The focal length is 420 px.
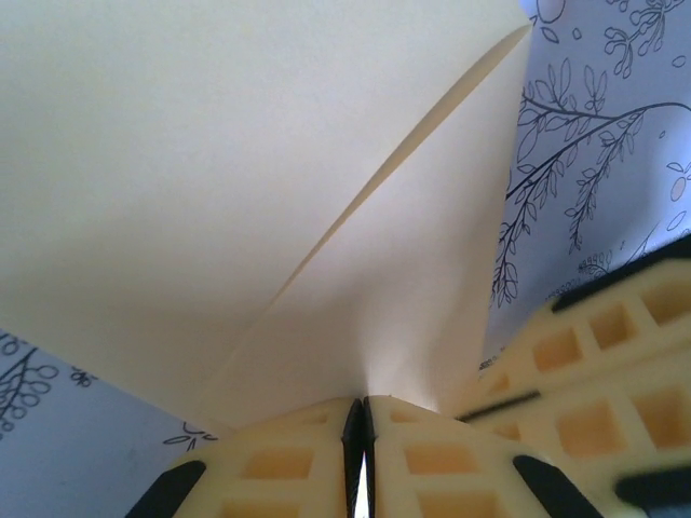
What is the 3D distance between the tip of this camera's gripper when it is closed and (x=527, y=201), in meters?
0.065

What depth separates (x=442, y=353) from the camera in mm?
100

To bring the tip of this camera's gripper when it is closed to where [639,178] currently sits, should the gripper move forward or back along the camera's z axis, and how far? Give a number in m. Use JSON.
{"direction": "forward", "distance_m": 0.031}

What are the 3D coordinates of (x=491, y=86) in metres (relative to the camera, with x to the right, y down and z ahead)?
(0.029, -0.035, 0.085)

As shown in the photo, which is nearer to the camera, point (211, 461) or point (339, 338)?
point (211, 461)

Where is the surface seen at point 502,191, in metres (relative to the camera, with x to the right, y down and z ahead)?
(0.035, -0.016, 0.096)

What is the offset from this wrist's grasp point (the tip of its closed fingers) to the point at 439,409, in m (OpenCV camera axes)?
(0.021, 0.004, 0.012)

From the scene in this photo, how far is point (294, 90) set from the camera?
6.6 centimetres

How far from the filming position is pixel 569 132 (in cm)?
10.3

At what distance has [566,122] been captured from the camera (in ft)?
0.331

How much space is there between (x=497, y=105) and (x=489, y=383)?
6.1 cm

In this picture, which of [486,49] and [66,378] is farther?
[486,49]

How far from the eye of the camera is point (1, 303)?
0.180 ft

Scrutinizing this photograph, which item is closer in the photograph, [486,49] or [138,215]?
[138,215]

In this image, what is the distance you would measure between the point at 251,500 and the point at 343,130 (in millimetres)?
59

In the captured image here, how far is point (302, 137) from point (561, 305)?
0.070m

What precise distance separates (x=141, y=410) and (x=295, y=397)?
2.8 cm

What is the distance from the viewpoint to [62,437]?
0.064 metres

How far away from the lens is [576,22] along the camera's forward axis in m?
0.093

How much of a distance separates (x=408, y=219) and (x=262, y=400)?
0.148 feet

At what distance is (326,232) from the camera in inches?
3.02

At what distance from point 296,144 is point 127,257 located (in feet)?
0.102

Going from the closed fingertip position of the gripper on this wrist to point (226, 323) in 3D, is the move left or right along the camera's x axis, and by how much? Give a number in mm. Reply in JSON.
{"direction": "left", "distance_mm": 23}

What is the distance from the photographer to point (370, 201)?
7.9 centimetres

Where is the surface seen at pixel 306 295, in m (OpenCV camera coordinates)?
(-0.008, 0.007, 0.078)
